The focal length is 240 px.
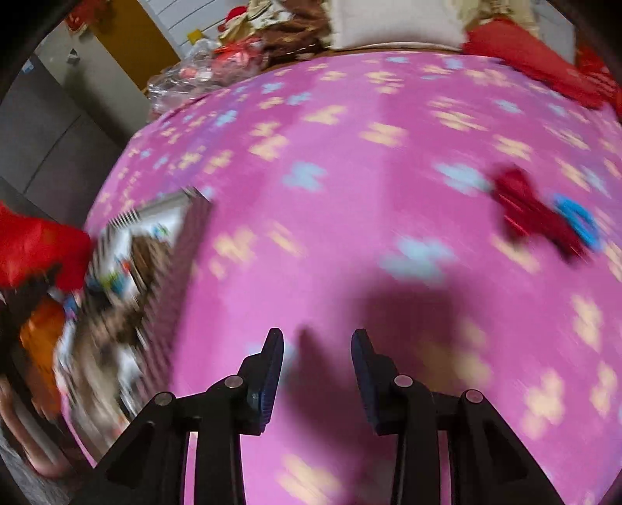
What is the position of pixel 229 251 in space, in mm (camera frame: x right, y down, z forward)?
(-74, -21, 202)

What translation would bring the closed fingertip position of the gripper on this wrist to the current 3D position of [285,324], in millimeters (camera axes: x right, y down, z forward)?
(-21, -3, 32)

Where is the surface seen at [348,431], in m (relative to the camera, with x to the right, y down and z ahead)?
(0.021, 0.095, 0.122)

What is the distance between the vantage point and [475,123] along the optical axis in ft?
0.599

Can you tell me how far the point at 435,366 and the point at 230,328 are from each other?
146 millimetres

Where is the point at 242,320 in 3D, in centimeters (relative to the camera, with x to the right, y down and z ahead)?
(-5.3, 3.4, 17.2)

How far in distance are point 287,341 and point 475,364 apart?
12.4 centimetres

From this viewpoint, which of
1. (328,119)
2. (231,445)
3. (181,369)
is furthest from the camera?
(328,119)

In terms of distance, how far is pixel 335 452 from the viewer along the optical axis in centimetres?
11.8

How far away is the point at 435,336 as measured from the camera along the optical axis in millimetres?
129

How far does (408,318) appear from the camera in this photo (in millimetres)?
139

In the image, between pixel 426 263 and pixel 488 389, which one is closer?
pixel 488 389

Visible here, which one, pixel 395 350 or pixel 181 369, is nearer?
pixel 395 350

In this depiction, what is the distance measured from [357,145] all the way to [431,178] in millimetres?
81

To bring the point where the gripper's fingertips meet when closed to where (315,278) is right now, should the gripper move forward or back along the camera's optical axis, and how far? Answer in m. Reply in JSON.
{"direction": "forward", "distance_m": 0.038}

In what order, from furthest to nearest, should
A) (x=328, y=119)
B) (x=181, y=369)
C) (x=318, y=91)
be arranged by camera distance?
(x=318, y=91), (x=328, y=119), (x=181, y=369)

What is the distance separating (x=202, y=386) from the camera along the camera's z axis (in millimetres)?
161

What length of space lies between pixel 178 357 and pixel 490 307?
0.806ft

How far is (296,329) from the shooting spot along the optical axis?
0.158 m

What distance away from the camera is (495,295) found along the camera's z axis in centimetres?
12.4

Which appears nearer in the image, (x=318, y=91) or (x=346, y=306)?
(x=346, y=306)

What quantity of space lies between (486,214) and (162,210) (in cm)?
33.6

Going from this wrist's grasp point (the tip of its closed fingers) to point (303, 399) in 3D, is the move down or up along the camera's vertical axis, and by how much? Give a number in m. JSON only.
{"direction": "down", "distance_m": 0.043}

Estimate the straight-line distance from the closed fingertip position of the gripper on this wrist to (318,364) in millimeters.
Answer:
25

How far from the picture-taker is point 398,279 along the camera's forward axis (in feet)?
0.493

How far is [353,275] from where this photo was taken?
16.1 cm
